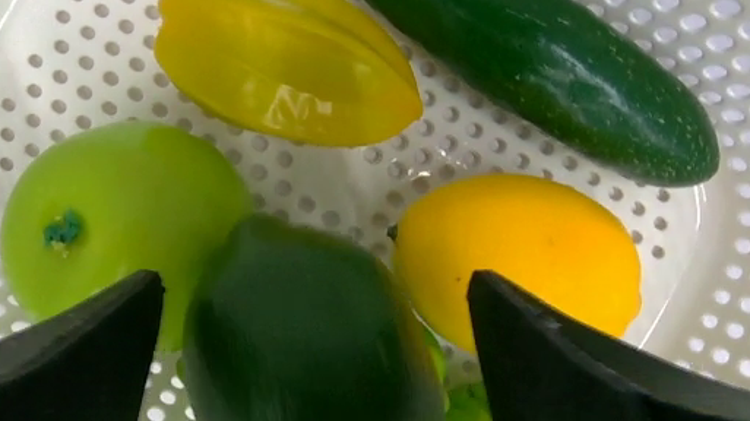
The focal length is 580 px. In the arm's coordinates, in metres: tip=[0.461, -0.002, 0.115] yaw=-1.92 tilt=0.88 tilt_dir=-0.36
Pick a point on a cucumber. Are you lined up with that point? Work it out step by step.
Cucumber: at (525, 46)
Spot straight below the gripper: (314, 281)
Offset right in the picture ≈ 0.070 m
Offset up in the picture ≈ 0.073 m
Picture right, in the arm's axes = (cos(yaw), sin(yaw)) = (cos(-1.92), sin(-1.92)) = (-0.342, -0.940)
Picture up, in the arm's axes = (-sin(yaw), cos(yaw)) = (0.940, -0.342)
Move = offset right × picture right + offset up × picture up = 0.070 × (-0.342, -0.940) + 0.073 × (0.940, -0.342) = (0.045, -0.091) m
Goal = tip + move = (0.461, -0.002) + (0.045, -0.091) = (0.506, -0.093) m
Length of the move = √(0.045² + (-0.091)²) = 0.102 m
Lined up (within 0.02 m)? 0.102 ≥ 0.02, so no
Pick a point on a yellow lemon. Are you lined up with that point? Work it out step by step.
Yellow lemon: at (528, 228)
Spot straight below the gripper: (314, 281)
Offset right in the picture ≈ 0.068 m
Offset up in the picture ≈ 0.012 m
Picture right, in the arm's axes = (cos(yaw), sin(yaw)) = (cos(-1.92), sin(-1.92)) = (-0.342, -0.940)
Picture up, in the arm's axes = (-sin(yaw), cos(yaw)) = (0.940, -0.342)
Move = offset right × picture right + offset up × picture up = 0.068 × (-0.342, -0.940) + 0.012 × (0.940, -0.342) = (-0.012, -0.068) m
Goal = tip + move = (0.461, -0.002) + (-0.012, -0.068) = (0.449, -0.070) m
Length of the move = √((-0.012)² + (-0.068)²) = 0.069 m
Lined up (within 0.02 m)? 0.069 ≥ 0.02, so no
